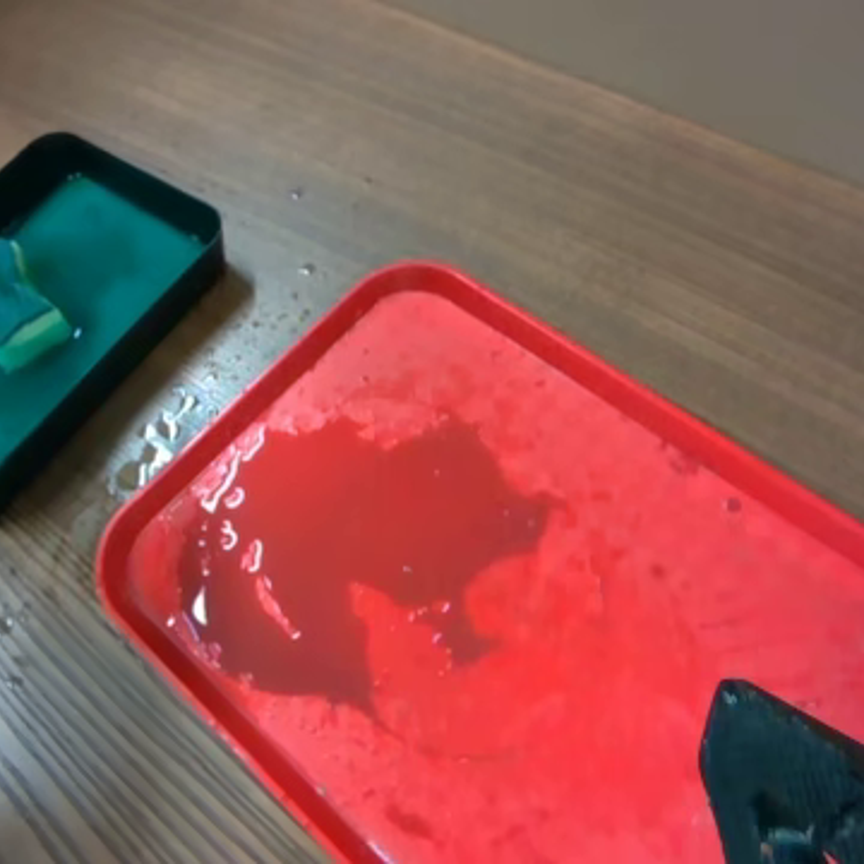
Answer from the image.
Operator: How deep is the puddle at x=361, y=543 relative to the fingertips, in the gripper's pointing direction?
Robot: Approximately 30.4 cm
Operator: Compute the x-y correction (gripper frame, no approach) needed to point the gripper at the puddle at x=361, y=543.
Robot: Right: 1.6 cm; down: 17.1 cm
